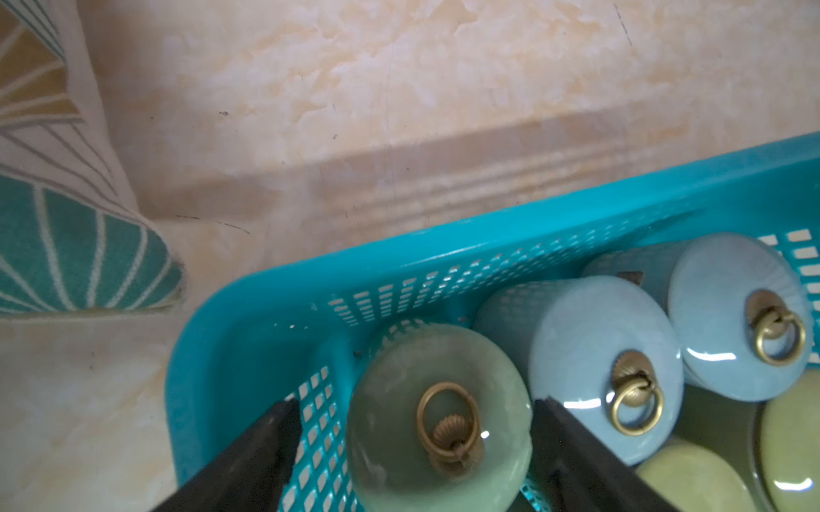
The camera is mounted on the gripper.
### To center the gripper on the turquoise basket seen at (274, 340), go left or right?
left

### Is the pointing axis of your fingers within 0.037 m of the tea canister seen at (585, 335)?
no

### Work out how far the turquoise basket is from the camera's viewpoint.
0.125 m

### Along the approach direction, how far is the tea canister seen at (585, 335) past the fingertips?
0.037 m

